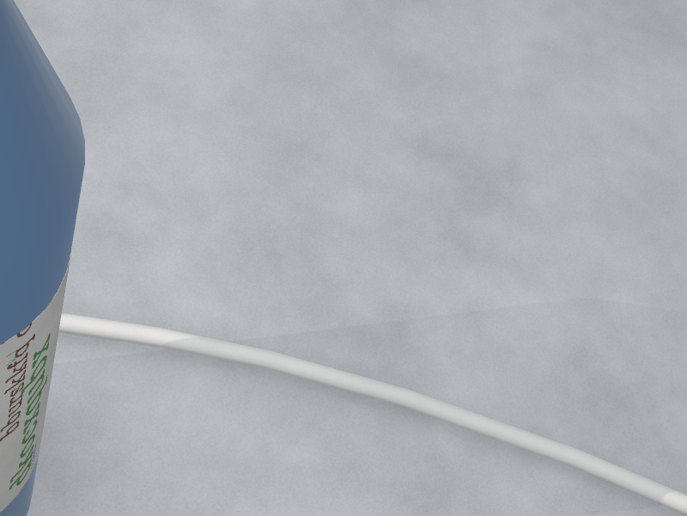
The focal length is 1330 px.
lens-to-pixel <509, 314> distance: 55.0 cm
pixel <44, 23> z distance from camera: 57.3 cm
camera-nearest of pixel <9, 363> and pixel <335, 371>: pixel <9, 363>
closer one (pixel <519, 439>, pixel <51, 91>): pixel <51, 91>
